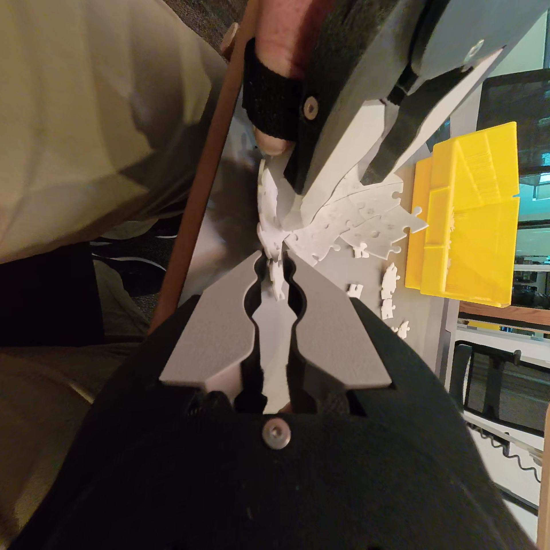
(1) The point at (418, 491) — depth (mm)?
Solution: about 42 mm
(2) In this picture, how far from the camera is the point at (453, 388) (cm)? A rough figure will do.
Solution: about 164 cm
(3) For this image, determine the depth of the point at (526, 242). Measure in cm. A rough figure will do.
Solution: about 481 cm
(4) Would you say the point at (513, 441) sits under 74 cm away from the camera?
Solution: yes
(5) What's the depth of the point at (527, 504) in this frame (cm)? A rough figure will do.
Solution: about 128 cm
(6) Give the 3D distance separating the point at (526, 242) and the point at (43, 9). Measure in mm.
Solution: about 7135 mm
